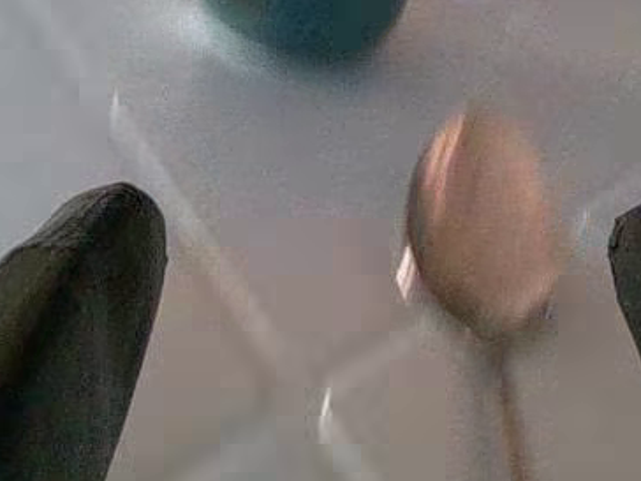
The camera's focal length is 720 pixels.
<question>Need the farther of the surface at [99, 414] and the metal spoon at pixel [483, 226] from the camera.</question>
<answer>Farther: the metal spoon at pixel [483, 226]</answer>
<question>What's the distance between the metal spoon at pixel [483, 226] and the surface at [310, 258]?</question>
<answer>Around 4.0 centimetres, point to point.</answer>
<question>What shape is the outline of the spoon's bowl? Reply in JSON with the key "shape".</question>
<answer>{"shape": "oval"}</answer>
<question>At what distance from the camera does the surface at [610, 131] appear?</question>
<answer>Roughly 23.4 centimetres from the viewpoint.</answer>
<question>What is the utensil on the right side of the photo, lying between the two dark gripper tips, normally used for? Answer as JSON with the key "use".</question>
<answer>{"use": "eating, stirring or scooping food"}</answer>
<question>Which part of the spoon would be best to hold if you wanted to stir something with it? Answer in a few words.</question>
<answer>Its thin handle</answer>
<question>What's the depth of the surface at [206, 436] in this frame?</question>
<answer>I'd estimate 11.5 centimetres.</answer>
